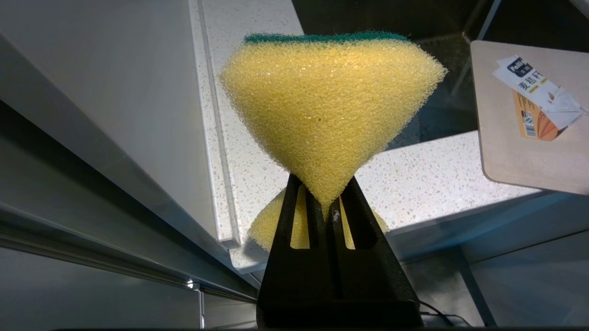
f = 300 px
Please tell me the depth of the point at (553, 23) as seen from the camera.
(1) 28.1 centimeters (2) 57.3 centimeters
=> 2
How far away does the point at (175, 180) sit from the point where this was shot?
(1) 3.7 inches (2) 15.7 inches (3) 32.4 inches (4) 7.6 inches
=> 4
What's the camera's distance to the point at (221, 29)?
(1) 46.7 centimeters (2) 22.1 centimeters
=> 1
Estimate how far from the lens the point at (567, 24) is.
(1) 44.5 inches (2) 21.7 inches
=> 2
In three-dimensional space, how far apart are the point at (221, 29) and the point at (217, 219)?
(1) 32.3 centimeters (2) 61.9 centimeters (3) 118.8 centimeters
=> 1
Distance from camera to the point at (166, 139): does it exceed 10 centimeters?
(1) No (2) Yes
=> 2
